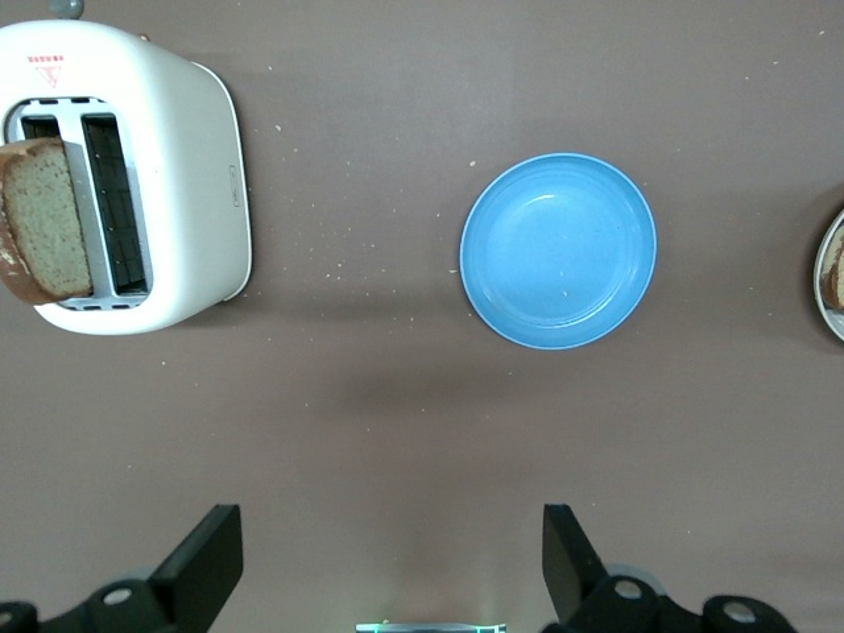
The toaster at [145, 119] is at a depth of thirty-five centimetres.
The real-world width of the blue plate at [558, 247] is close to twenty centimetres.
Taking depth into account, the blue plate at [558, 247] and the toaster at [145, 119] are thirty-eight centimetres apart.
